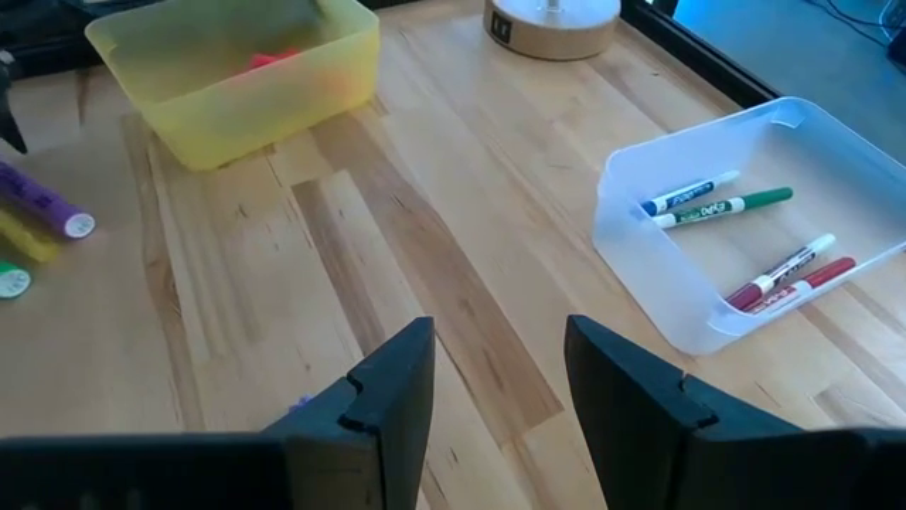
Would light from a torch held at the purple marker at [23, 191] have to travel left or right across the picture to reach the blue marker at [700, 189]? right
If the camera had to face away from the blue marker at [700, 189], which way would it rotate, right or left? left
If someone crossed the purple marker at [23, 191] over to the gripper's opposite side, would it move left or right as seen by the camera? right
